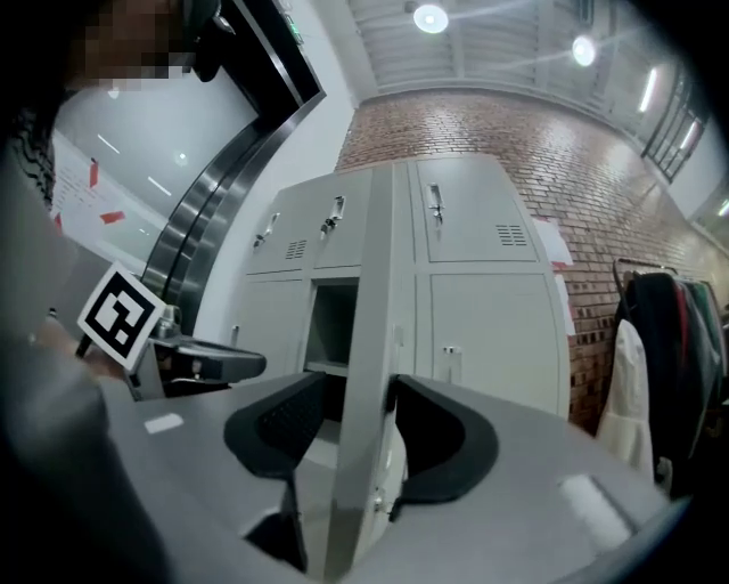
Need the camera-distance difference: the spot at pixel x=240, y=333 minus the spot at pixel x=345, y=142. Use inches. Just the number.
-41.2
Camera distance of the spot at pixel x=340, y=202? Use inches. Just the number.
20.3
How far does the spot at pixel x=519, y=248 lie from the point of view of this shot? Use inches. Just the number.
12.1
